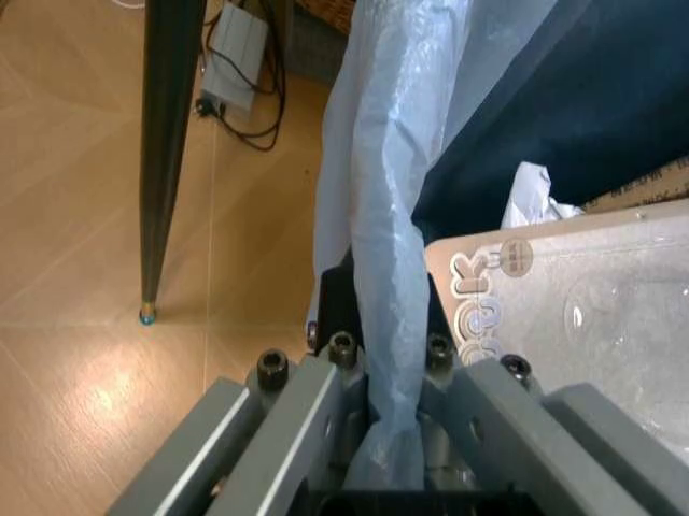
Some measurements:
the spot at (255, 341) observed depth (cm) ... 82.9
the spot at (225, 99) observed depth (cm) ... 92.3
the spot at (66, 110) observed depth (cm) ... 78.8
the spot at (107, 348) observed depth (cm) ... 70.6
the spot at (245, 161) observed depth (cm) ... 93.4
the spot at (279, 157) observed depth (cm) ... 97.7
